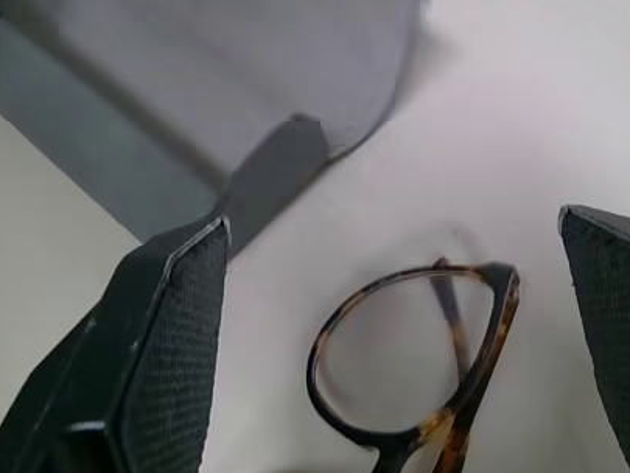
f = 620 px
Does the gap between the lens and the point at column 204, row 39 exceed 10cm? yes
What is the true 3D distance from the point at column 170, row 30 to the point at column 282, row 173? 9.2cm
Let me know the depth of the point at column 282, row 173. 18.2cm
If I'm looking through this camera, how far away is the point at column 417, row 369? 16.1cm
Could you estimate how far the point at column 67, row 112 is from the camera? 18.4cm
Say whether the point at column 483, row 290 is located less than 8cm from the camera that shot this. no
